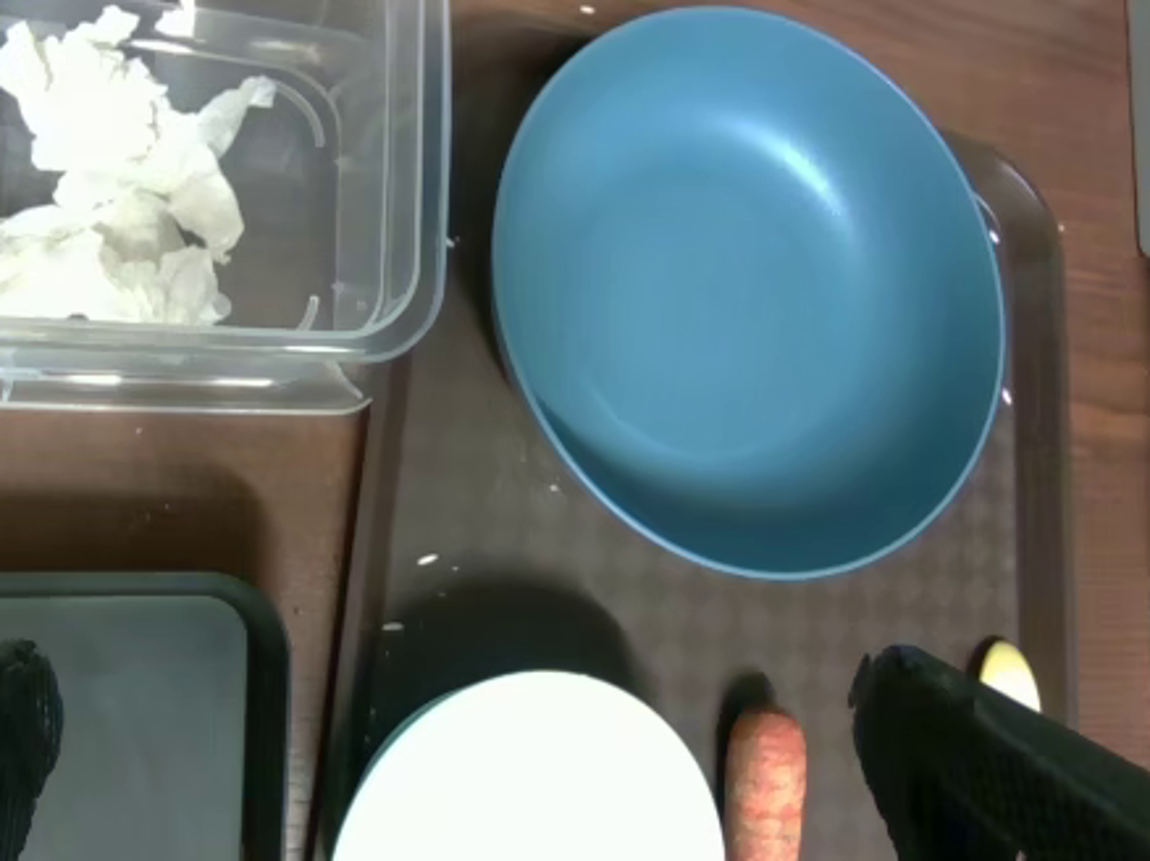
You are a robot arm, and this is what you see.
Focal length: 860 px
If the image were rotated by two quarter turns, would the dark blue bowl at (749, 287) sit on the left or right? left
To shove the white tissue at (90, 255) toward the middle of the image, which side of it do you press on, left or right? left
